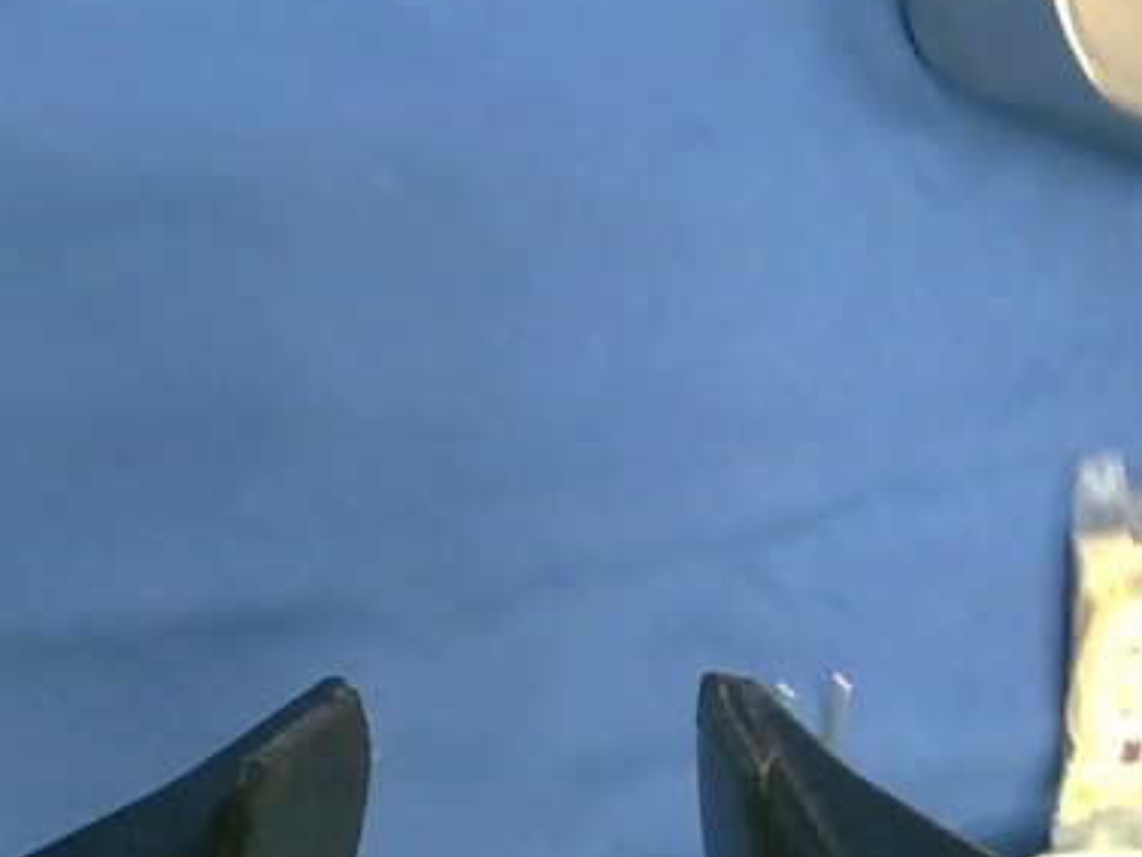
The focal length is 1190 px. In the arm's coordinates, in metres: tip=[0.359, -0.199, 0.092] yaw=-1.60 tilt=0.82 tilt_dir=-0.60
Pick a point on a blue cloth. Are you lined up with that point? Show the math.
Blue cloth: at (201, 264)
Spot straight below the gripper: (347, 590)
Error right in the picture ≈ -0.022 m
Error up in the picture ≈ 0.055 m
Picture right, in the arm's axes = (cos(yaw), sin(yaw)) = (cos(-1.60), sin(-1.60)) = (-0.029, -1.000)
Picture up, in the arm's axes = (-sin(yaw), cos(yaw)) = (1.000, -0.029)
Move = error right · picture right + error up · picture up = -0.022 · (-0.029, -1.000) + 0.055 · (1.000, -0.029) = (0.056, 0.020) m
Goal = tip + move = (0.359, -0.199) + (0.056, 0.020) = (0.415, -0.179) m
Length of the move = √(0.056² + 0.020²) = 0.059 m
Lined up (within 0.02 m)? 0.059 ≥ 0.02, so no
